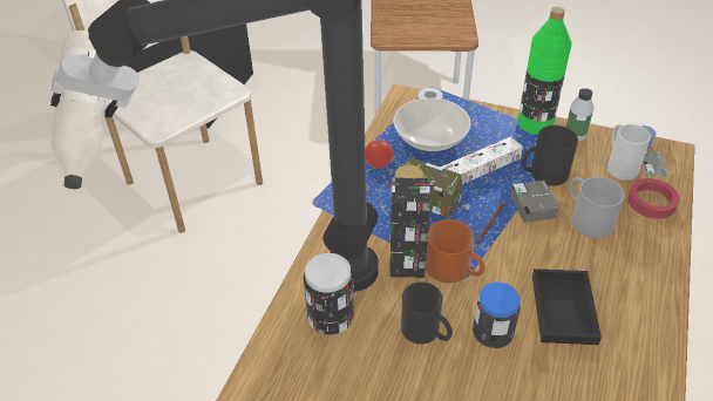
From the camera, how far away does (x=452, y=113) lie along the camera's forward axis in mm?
1735

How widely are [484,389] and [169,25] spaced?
2.599ft

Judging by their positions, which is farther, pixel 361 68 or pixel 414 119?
pixel 414 119

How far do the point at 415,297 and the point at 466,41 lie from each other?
1.80 meters

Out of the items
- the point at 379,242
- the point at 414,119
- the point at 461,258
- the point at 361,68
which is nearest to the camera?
the point at 361,68

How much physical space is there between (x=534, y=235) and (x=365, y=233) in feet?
1.32

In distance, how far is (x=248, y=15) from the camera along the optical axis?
103.6 cm

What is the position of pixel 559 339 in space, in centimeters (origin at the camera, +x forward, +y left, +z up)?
(129.0, -36.9, -25.2)

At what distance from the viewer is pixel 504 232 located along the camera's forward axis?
149.6 cm

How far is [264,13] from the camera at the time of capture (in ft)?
3.37

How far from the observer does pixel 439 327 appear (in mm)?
1307

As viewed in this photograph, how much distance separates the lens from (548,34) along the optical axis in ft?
5.10

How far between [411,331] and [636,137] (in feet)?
2.36

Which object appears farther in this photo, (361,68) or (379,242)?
(379,242)

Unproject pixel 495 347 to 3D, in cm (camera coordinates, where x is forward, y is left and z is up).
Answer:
(128.6, -25.1, -26.5)

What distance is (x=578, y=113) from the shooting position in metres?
1.65

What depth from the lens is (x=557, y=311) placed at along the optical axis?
134.6 cm
